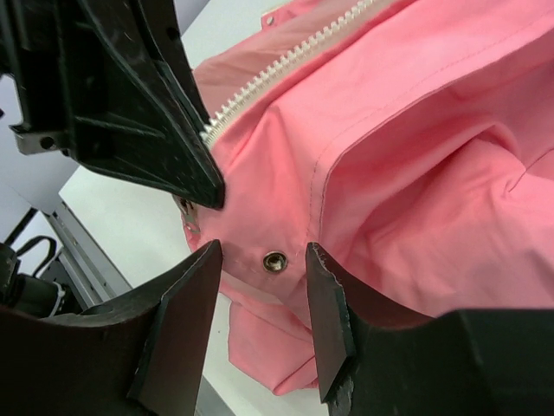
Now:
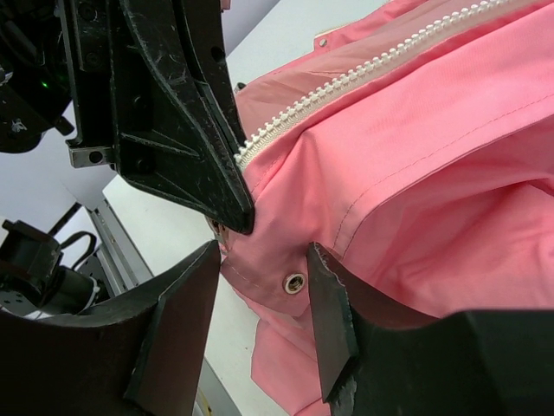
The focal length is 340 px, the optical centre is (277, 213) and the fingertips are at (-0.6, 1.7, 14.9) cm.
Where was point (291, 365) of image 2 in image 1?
[267, 343]
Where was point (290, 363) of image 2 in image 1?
[266, 341]
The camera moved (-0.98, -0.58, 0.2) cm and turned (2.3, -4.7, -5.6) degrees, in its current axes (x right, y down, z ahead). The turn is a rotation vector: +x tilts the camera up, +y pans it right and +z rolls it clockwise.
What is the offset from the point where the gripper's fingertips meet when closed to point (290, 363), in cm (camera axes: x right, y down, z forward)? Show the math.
In image 1: (266, 341)
Lens distortion: small
Corrected for the turn = (266, 341) rotated by (-2.3, 4.7, 5.6) degrees = (281, 356)
Disparity in x = 281 - 290 = -9 px, too small to triangulate
Depth ~ 21.1 cm
Right of the camera = (x - centre x) * depth / focal length = (290 - 277) * 21.1 / 340 = 0.8 cm
Down from the camera = (y - centre y) * depth / focal length = (363 - 213) * 21.1 / 340 = 9.3 cm
Offset = (right, down, depth) - fingertips = (0.8, 9.3, 21.1) - (-0.6, 1.7, 14.9) = (1.4, 7.6, 6.2) cm
Would closing now pinch that exact spot? no
